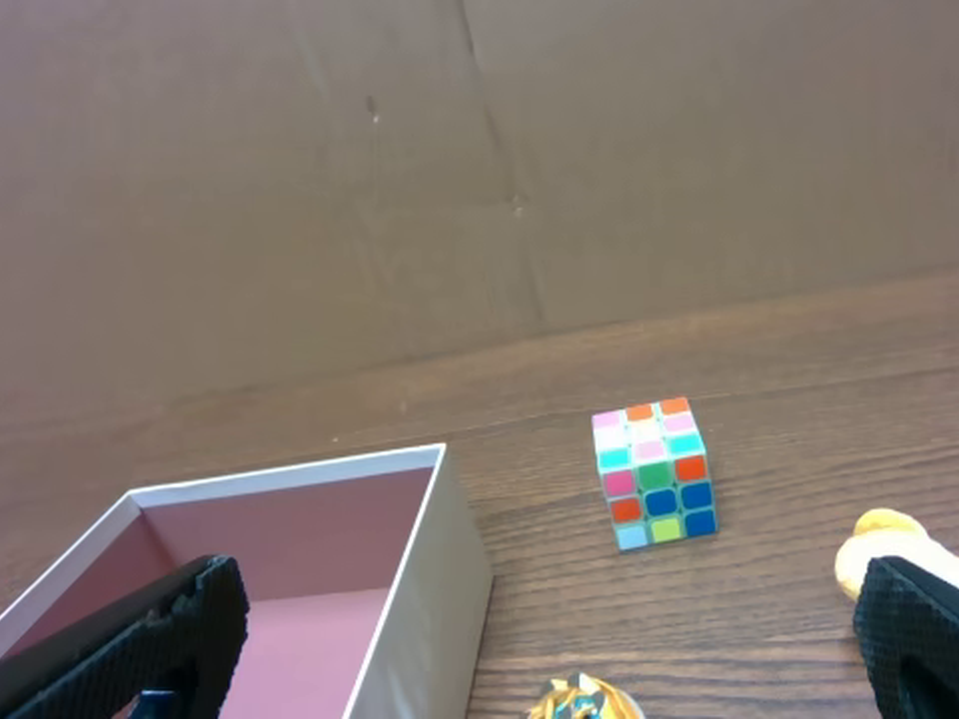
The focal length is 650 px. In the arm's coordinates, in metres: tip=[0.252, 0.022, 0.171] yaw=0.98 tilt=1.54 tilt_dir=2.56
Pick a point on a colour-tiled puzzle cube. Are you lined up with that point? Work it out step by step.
Colour-tiled puzzle cube: pixel (652, 456)
Where the gripper would land if it went straight down: below the picture
Error right in the picture ≈ 0.026 m
Error up in the picture ≈ 0.210 m
Picture right, in the arm's axes = (cos(yaw), sin(yaw)) = (cos(0.98), sin(0.98)) = (0.557, 0.830)
Picture up, in the arm's axes = (-sin(yaw), cos(yaw)) = (-0.830, 0.557)
Move = error right · picture right + error up · picture up = 0.026 · (0.557, 0.830) + 0.210 · (-0.830, 0.557) = (-0.160, 0.139) m
Target = tip + move = (0.252, 0.022) + (-0.160, 0.139) = (0.092, 0.161) m
Length of the move = √((-0.160)² + 0.139²) = 0.212 m
Lined up (within 0.02 m)? 0.212 ≥ 0.02, so no
